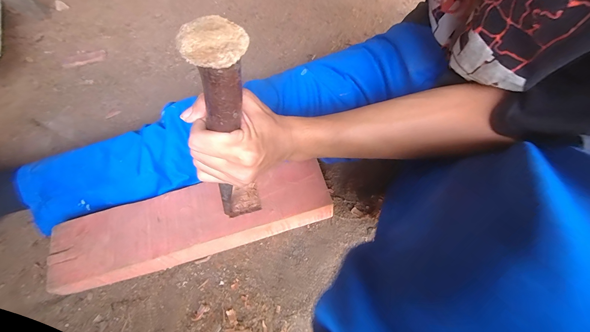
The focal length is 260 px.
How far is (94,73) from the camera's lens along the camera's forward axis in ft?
2.175

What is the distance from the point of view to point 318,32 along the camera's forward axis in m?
0.680

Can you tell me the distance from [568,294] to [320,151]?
20.5 cm

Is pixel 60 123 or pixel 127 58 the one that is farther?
pixel 127 58

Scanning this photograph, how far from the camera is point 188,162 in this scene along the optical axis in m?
0.380

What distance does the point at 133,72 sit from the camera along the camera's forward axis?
648 mm

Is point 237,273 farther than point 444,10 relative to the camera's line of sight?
Yes

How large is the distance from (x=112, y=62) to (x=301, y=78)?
22.72 inches

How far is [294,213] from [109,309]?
12.08 inches

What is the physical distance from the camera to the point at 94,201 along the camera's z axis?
0.406 metres

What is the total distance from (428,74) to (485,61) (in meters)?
0.127

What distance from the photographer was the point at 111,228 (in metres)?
0.386

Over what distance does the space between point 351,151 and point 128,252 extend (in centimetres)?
33.8

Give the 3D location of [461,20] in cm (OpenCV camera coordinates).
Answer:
(15.0, -13.1, 23.2)

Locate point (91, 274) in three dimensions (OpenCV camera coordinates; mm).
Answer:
(-279, 148, 354)

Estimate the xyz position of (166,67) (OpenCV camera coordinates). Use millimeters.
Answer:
(-332, -256, 668)

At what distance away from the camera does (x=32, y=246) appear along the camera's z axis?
436 millimetres

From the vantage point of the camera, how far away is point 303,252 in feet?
1.305

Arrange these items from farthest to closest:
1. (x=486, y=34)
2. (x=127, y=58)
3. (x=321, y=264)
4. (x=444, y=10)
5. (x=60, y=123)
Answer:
(x=127, y=58) → (x=60, y=123) → (x=321, y=264) → (x=444, y=10) → (x=486, y=34)

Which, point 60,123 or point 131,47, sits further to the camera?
point 131,47

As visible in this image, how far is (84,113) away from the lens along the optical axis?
0.590 meters

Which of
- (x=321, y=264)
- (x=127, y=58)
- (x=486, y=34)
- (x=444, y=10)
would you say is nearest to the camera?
(x=486, y=34)

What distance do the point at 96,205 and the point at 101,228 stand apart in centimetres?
4.5
